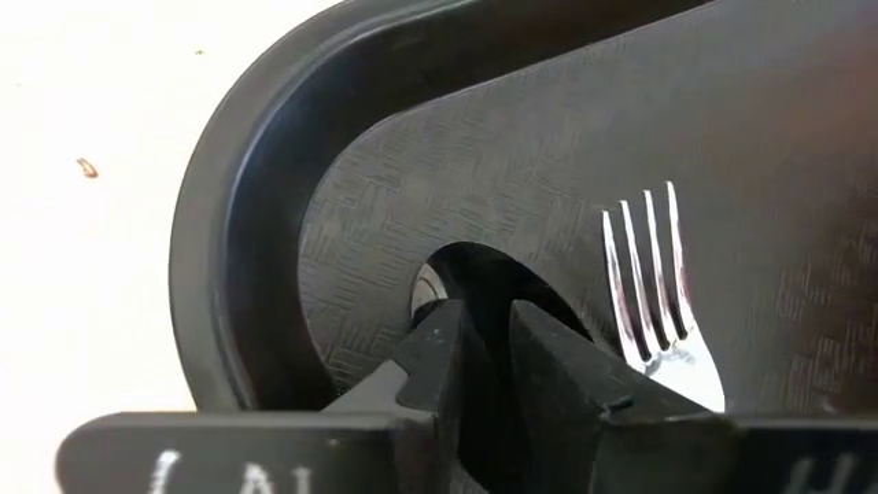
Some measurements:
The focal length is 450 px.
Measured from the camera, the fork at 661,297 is 12.3 centimeters away.
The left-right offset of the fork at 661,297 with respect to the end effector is 5.1 centimeters to the right.
